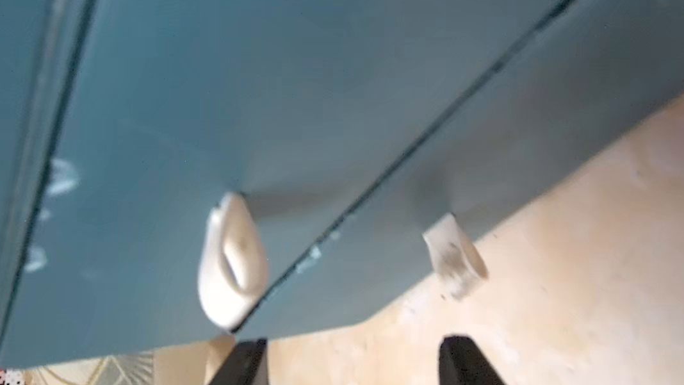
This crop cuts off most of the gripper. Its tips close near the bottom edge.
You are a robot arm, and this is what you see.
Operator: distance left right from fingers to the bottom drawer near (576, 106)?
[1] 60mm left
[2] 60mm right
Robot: [2]
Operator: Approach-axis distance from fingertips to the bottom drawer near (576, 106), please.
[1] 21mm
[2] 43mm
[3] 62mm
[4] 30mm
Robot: [2]
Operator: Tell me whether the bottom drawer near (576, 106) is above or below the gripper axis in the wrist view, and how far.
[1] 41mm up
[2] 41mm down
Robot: [1]
